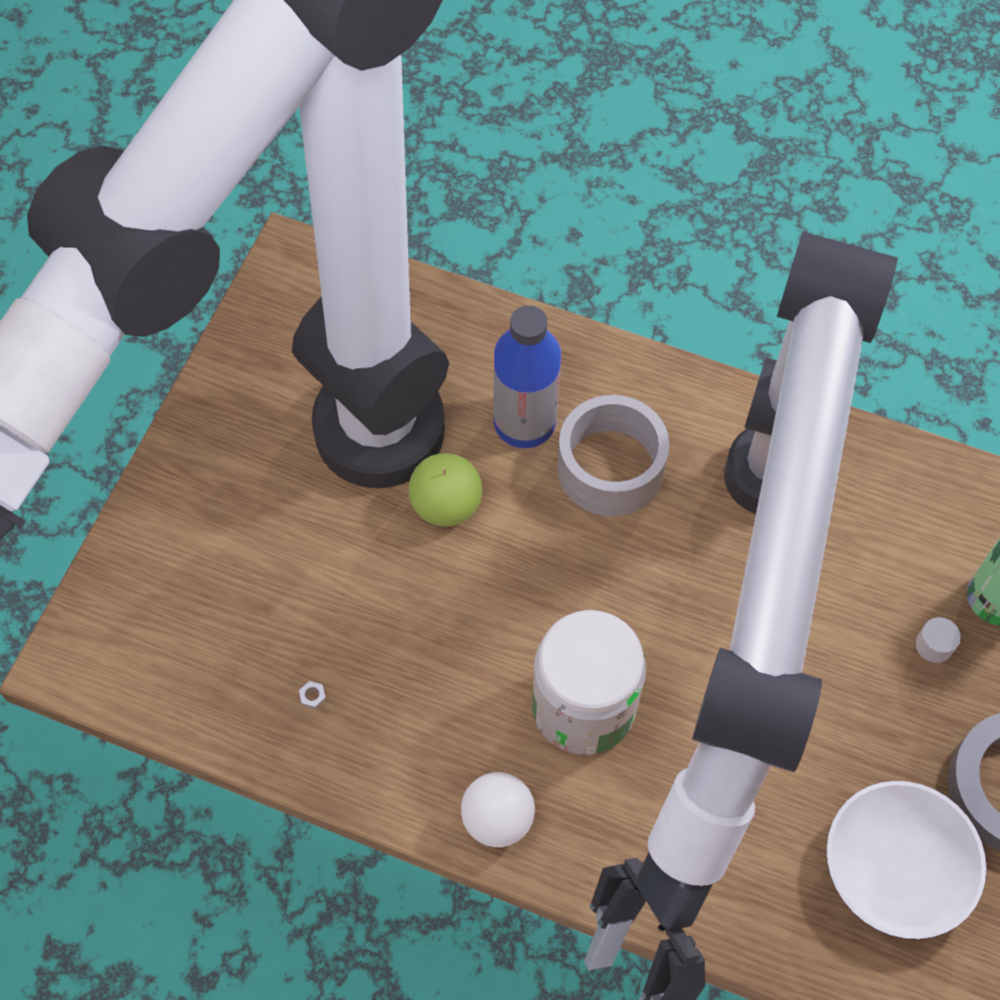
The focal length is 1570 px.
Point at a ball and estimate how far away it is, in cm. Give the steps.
Position in the image: (497, 809)
Edge pixels: (497, 772), (497, 846)
Size in the image = 846 - 772 = 74 px
Real size ≈ 5.5 cm
Depth = focal length × real size / size in the image = 1570 × 5.5 / 74 = 116.7 cm
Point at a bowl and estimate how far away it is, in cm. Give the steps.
Position in the image: (906, 859)
Edge pixels: (847, 801), (965, 918)
Size in the image = √((965 - 847)² + (918 - 801)²) = 166 px
Real size ≈ 12.0 cm
Depth = focal length × real size / size in the image = 1570 × 12.0 / 166 = 113.5 cm
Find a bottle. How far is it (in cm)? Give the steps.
Position in the image: (526, 380)
Edge pixels: (494, 376), (559, 376)
Size in the image = 559 - 494 = 65 px
Real size ≈ 5.4 cm
Depth = focal length × real size / size in the image = 1570 × 5.4 / 65 = 130.4 cm
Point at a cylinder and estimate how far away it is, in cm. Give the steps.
Position in the image: (938, 640)
Edge pixels: (925, 658), (950, 621)
Size in the image = √((950 - 925)² + (658 - 621)²) = 45 px
Real size ≈ 3.6 cm
Depth = focal length × real size / size in the image = 1570 × 3.6 / 45 = 125.6 cm
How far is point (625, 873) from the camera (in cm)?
107.5
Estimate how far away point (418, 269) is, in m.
1.474
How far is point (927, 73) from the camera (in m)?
2.798
